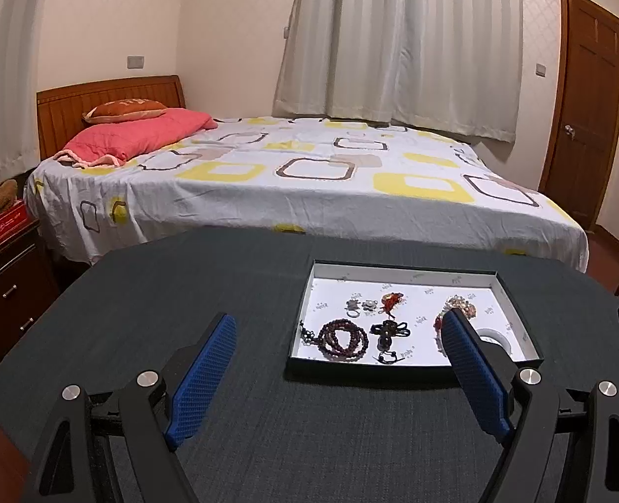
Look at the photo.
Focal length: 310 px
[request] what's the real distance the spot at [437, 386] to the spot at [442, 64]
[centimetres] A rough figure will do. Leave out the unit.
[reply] 191
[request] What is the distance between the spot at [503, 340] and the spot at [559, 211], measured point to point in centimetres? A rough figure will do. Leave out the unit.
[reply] 60
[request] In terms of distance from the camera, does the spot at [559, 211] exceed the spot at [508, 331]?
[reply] Yes.
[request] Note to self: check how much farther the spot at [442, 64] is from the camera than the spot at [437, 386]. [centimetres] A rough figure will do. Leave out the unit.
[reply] 119
